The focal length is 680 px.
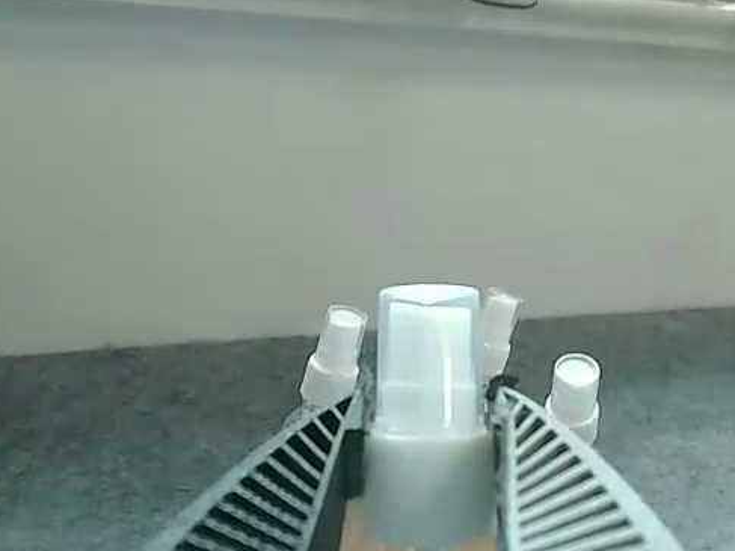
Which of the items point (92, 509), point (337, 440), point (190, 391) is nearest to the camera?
point (337, 440)

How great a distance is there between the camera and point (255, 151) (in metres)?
0.46

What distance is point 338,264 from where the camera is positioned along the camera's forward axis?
1.700 ft

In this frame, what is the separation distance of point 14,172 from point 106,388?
0.15 metres

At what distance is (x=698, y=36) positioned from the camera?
0.49 metres

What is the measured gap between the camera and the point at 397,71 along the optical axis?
463mm

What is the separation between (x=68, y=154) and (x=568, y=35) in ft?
1.09

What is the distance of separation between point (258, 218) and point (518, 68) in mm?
211

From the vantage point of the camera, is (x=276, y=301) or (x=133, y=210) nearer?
(x=133, y=210)

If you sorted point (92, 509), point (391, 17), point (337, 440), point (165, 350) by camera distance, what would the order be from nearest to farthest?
1. point (337, 440)
2. point (92, 509)
3. point (391, 17)
4. point (165, 350)

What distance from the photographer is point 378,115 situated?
0.47 metres

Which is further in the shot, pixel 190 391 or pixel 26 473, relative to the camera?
pixel 190 391

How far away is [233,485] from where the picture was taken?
104mm

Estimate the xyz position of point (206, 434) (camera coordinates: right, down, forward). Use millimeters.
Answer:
(-100, 98, 423)

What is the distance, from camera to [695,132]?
547 millimetres

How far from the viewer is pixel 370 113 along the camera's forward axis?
47.2 centimetres

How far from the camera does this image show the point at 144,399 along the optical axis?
44.9cm

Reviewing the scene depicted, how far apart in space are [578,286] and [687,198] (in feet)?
0.38

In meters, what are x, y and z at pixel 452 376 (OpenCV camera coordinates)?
(0.016, 0.019, 0.130)

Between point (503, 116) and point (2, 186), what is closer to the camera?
point (2, 186)

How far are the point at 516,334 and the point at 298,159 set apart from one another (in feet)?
0.76

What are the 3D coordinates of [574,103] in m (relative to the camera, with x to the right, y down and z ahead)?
(0.154, -0.128, 0.507)

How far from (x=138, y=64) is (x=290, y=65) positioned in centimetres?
9.1
